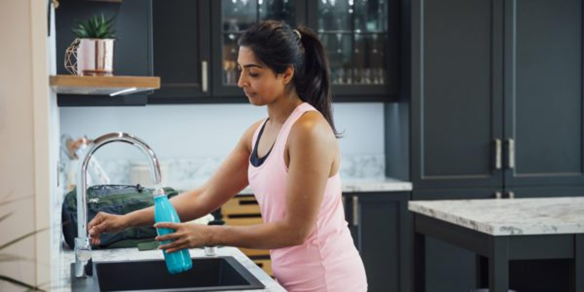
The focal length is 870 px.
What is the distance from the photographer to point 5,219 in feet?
5.71

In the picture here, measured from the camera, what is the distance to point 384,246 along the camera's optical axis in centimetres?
495

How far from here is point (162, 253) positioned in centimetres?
244

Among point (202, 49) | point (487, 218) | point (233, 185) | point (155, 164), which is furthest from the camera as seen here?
point (202, 49)

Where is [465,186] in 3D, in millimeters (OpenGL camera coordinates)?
(1003, -232, -5008)

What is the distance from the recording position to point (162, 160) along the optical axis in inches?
200

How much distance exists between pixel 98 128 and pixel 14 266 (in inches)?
133

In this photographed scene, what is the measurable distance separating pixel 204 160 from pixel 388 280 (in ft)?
4.22

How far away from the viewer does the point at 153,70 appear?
3.95 metres

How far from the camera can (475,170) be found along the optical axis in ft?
16.5

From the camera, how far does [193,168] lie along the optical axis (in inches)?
203

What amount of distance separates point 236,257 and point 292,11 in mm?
2839

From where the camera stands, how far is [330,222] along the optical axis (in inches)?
84.5

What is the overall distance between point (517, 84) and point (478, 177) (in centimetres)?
58

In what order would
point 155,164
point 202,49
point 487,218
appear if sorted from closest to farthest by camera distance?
1. point 155,164
2. point 487,218
3. point 202,49

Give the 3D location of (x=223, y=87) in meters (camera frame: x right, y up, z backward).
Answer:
(-0.38, 0.33, -4.88)

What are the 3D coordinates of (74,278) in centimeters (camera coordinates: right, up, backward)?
(-52, -32, -207)

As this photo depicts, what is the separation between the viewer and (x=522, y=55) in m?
5.04

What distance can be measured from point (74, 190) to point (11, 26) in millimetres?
1039

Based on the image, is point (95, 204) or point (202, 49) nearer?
point (95, 204)

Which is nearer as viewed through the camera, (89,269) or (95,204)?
(89,269)

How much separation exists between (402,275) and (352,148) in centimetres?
90

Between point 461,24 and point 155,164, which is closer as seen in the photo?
point 155,164
